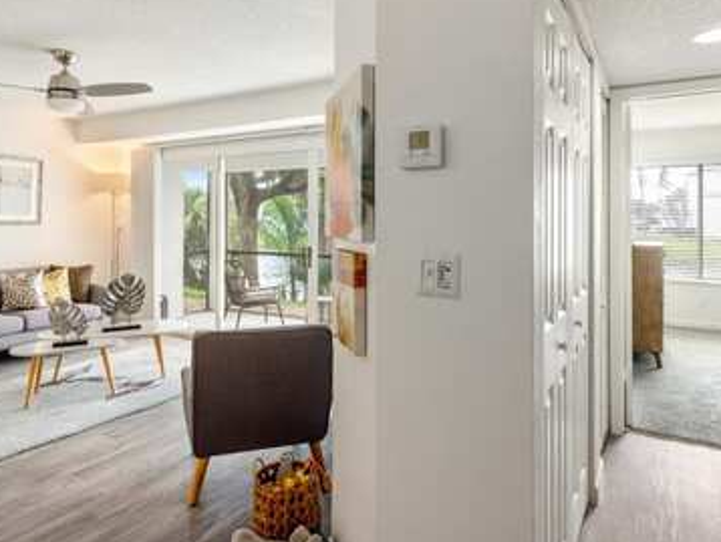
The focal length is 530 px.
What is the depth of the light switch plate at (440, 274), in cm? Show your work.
Opposite edges: (442, 256), (442, 298)
Real span ~ 11.1 cm
Span in pixels = 298 - 256 = 42 px
Depth = focal length * real span / span in pixels = 530 * 11.1 / 42 = 140.1 cm
